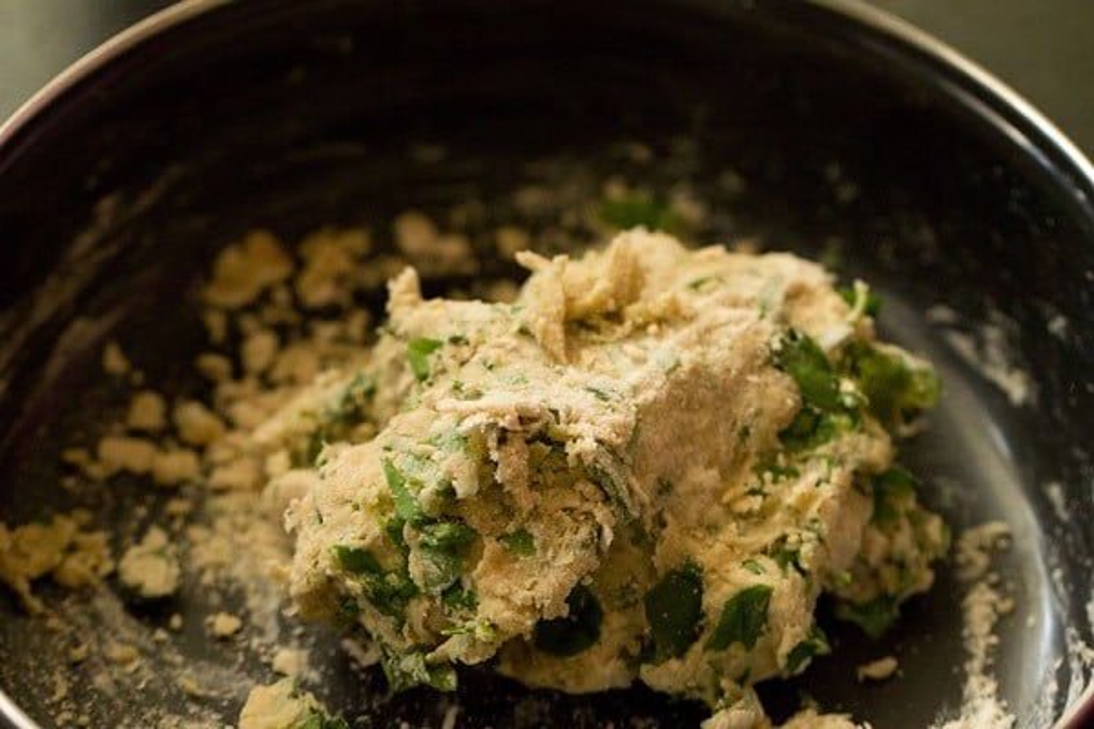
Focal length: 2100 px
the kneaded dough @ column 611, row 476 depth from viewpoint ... 37.5 cm
